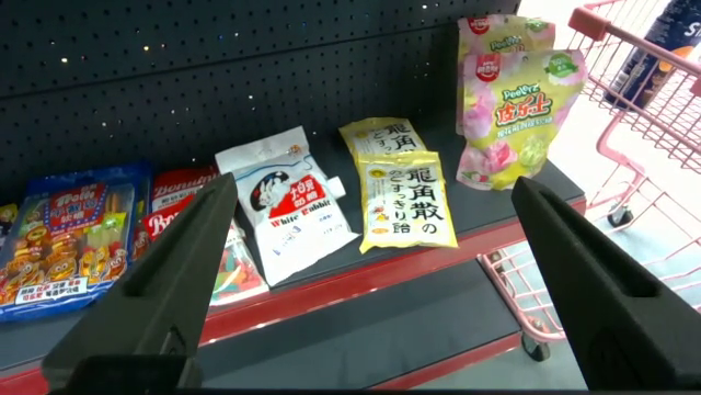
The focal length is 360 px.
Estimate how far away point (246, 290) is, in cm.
44.2
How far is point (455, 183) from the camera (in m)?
0.579
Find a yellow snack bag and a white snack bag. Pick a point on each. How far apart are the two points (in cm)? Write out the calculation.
Yellow snack bag: at (408, 219), depth ≈ 49.7 cm
White snack bag: at (286, 192), depth ≈ 50.5 cm
Gap in the image plane ≈ 17.4 cm
Depth gap = 50.5 - 49.7 = 0.8 cm
Distance = √(gap in the image plane² + depth gap²) = √(17.4² + 0.8²) = 17.4 cm
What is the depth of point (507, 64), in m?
0.481
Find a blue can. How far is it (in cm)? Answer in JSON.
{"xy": [675, 31], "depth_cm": 47.4}
